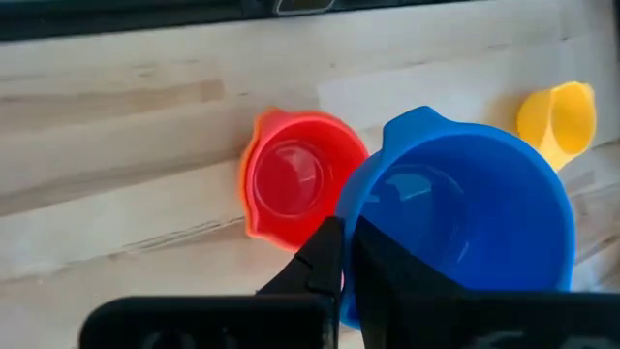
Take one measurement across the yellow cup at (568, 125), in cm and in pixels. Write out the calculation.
Real size ~ 7.8 cm
Edges: (536, 92), (588, 145)
Size in pixels = sqrt((588 - 536)**2 + (145 - 92)**2) = 74 px
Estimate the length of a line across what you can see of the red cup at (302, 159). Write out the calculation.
Real size ~ 8.2 cm
Edges: (271, 242), (321, 112)
Size in pixels = sqrt((321 - 271)**2 + (242 - 112)**2) = 139 px
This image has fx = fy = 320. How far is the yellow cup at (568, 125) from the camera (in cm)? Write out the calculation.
Distance = focal length * real size / size in pixels = 320 * 7.8 / 74 = 33.7 cm
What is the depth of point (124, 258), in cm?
20.0
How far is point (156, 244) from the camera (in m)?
0.207
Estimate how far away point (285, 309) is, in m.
0.034
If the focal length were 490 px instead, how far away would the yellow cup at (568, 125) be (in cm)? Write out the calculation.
Distance = focal length * real size / size in pixels = 490 * 7.8 / 74 = 51.6 cm
